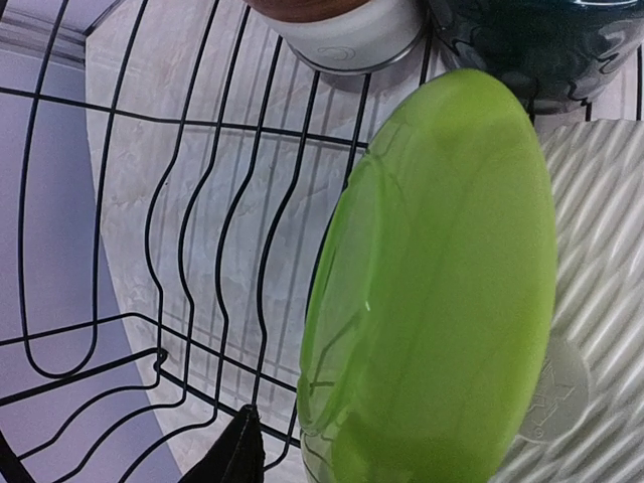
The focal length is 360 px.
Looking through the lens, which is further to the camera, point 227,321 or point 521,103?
point 227,321

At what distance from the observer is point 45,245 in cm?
25.7

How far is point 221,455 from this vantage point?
67mm

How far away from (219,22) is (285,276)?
0.184 meters

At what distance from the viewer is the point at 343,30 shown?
115 mm

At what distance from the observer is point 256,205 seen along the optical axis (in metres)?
0.210

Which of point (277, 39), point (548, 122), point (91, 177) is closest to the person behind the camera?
point (548, 122)

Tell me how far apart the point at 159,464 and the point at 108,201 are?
25.4 cm

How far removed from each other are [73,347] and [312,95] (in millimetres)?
288

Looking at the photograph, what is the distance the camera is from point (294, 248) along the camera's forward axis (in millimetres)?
203

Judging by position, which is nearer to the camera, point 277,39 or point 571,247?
point 571,247

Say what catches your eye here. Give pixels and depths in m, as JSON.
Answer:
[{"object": "pale ribbed plate", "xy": [594, 253], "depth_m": 0.085}, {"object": "dark mug", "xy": [533, 50], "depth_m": 0.078}, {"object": "grey cup", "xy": [351, 35], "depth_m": 0.119}]

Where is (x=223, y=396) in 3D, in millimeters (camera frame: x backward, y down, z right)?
(-233, 111, -71)

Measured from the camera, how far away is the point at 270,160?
204 mm

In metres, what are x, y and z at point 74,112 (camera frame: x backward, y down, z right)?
(-0.310, -0.145, -0.276)

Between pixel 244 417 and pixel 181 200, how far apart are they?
0.183 metres

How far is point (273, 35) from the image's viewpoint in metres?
0.198

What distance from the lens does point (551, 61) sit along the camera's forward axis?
3.14 inches
